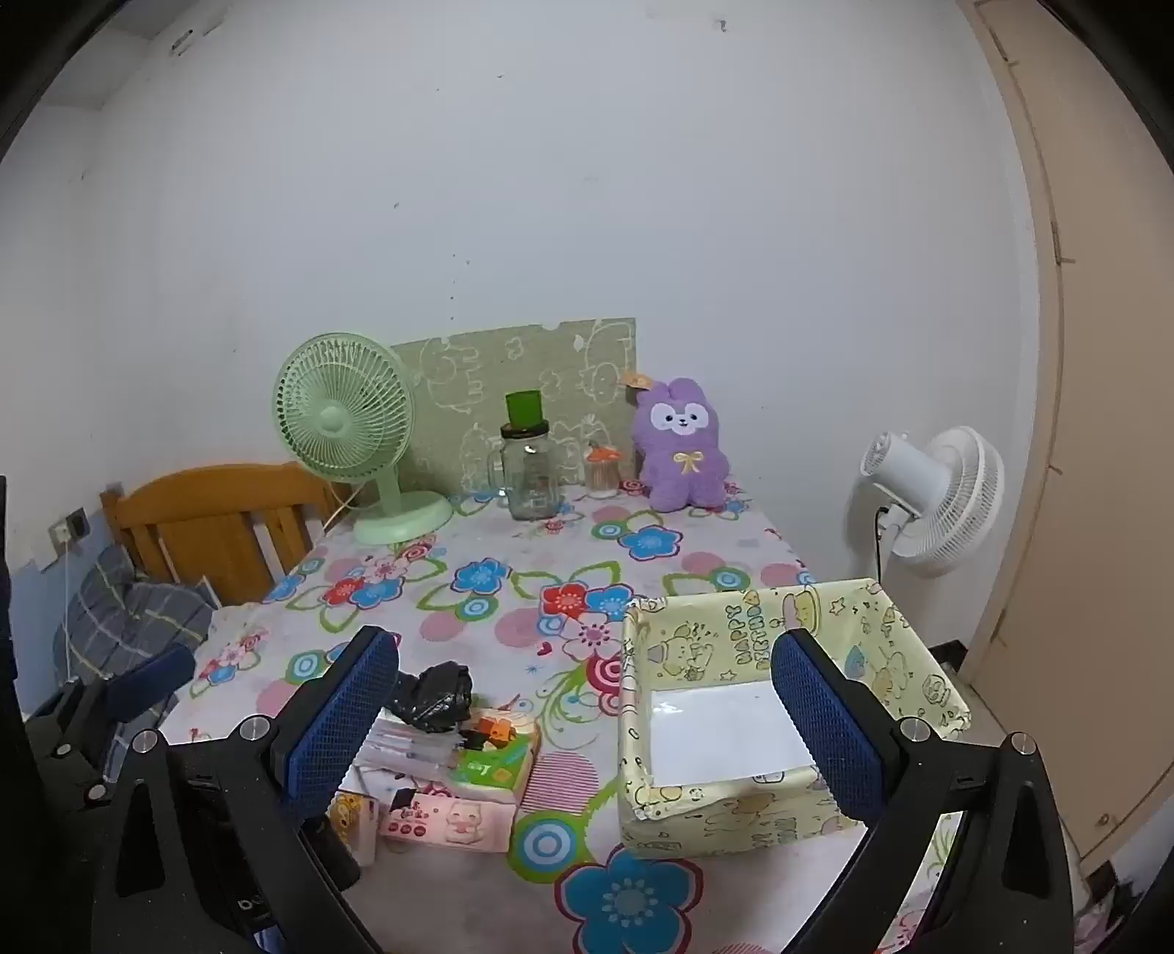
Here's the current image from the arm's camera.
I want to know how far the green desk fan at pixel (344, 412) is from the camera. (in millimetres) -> About 520 millimetres
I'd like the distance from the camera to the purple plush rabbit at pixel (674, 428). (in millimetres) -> About 663 millimetres
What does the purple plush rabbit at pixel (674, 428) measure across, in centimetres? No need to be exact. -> About 12 centimetres
